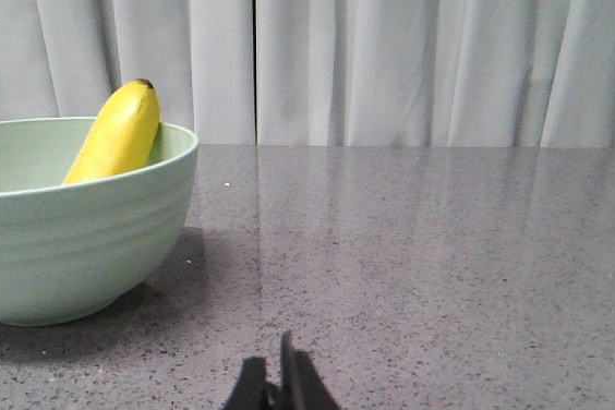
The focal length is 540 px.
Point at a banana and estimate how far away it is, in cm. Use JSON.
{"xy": [117, 146], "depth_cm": 35.1}
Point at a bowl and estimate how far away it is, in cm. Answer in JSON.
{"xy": [25, 250], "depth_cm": 24.8}
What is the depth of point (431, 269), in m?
0.38
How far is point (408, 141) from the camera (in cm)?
73.3
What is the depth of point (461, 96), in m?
0.70
